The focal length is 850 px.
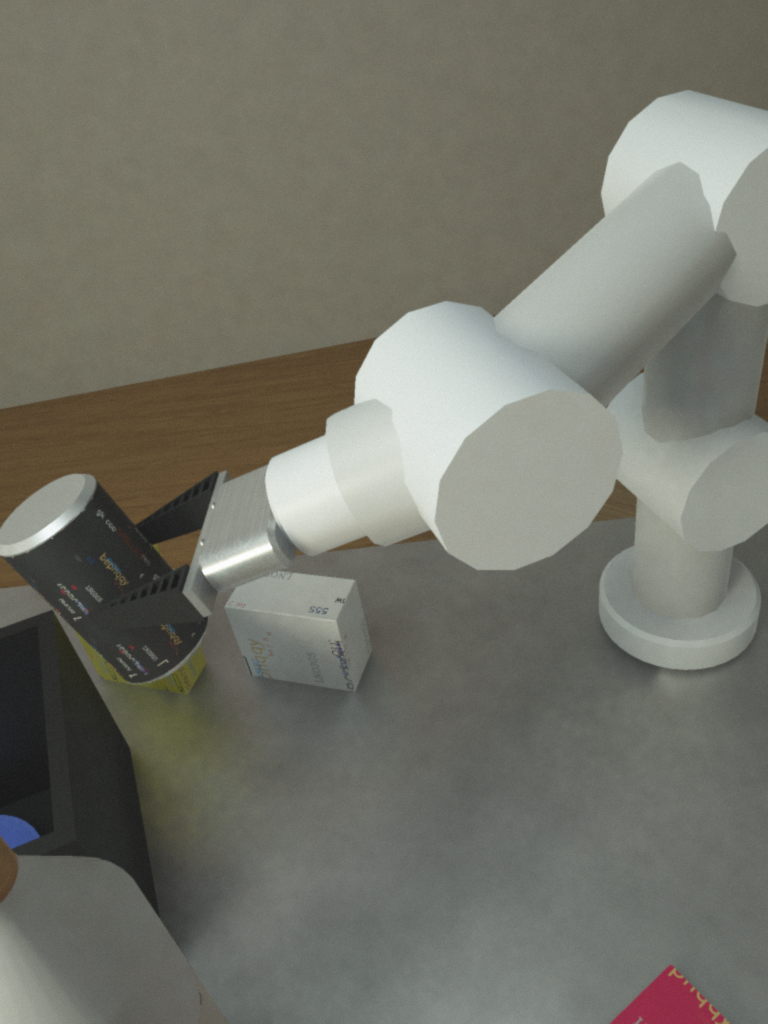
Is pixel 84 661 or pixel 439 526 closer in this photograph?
pixel 439 526

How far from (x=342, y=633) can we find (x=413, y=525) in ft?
0.914

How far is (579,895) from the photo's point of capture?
572 mm

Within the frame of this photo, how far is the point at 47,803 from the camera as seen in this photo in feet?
2.259

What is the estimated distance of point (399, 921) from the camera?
0.576 m

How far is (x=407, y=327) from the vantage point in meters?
0.441

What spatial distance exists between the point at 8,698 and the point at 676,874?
49.4 cm

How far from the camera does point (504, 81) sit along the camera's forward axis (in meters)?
2.550

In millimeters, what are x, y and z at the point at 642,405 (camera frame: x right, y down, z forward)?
(190, -78, 623)

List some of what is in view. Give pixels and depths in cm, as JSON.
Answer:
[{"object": "box", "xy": [301, 629], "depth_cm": 69.9}]

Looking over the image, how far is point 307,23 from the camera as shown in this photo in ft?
7.858

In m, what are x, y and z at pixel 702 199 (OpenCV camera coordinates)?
(0.175, -0.172, 0.466)

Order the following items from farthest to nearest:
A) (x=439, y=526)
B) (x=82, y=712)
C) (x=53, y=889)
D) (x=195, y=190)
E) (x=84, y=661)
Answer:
(x=195, y=190) → (x=84, y=661) → (x=82, y=712) → (x=439, y=526) → (x=53, y=889)

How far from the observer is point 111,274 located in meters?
2.767

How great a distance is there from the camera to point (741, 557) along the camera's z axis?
79.1cm

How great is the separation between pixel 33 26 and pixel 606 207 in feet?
7.783

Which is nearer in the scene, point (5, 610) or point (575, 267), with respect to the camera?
point (575, 267)

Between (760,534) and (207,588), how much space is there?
0.579m
